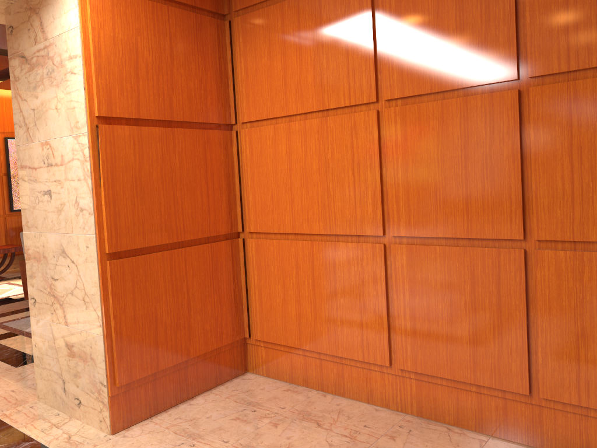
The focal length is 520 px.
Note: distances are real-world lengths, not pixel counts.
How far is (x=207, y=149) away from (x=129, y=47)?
2.77 ft

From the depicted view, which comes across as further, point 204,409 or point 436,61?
point 204,409

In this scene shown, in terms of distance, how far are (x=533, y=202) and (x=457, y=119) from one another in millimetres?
582

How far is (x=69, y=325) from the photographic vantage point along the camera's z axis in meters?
3.29

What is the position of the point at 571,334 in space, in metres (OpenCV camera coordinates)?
(1.32, 0.63, 2.49)

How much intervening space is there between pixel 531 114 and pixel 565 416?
1505mm

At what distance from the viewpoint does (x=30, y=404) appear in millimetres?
3595

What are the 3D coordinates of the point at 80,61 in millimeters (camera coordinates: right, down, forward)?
(-1252, -815, 2971)

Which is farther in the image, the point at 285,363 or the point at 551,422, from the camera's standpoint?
the point at 285,363

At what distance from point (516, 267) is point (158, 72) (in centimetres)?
242

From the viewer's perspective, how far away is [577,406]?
8.26ft

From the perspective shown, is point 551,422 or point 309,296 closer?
point 551,422

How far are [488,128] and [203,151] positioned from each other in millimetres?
1893

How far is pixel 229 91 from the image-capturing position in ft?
12.5

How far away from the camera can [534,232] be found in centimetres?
256

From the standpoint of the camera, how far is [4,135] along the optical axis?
10038 mm

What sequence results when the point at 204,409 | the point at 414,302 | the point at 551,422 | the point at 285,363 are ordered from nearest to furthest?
the point at 551,422, the point at 414,302, the point at 204,409, the point at 285,363

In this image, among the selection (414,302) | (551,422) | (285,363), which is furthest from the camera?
(285,363)

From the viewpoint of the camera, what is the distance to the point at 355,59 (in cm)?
313

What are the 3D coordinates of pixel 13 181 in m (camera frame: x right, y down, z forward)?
(-5.58, -0.42, 10.10)

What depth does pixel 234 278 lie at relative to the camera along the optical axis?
12.5 feet

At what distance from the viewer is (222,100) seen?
12.3 feet

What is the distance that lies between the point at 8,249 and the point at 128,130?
726 cm
